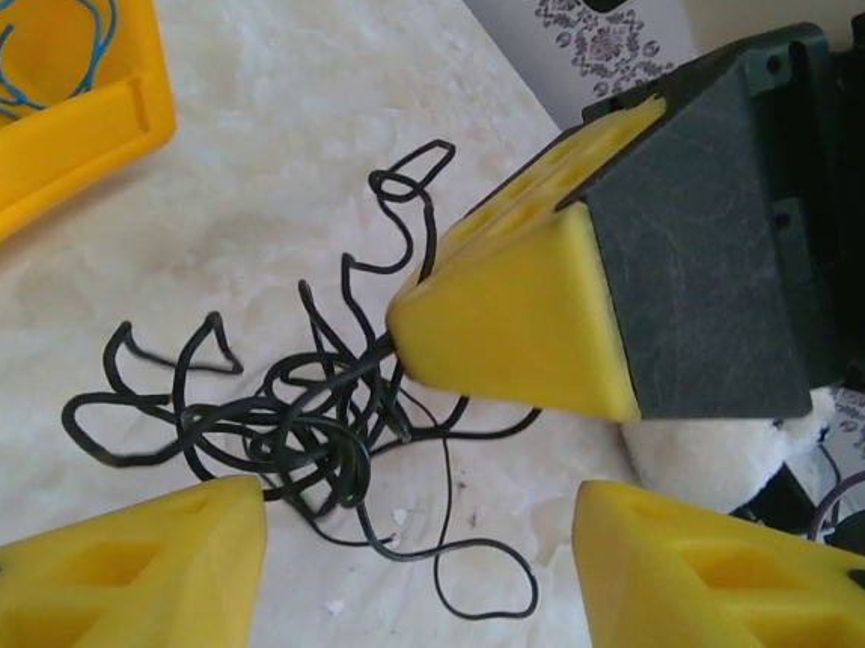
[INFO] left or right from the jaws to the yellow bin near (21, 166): Left
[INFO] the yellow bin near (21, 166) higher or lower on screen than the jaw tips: Higher
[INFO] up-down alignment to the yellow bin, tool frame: Up: 28 mm
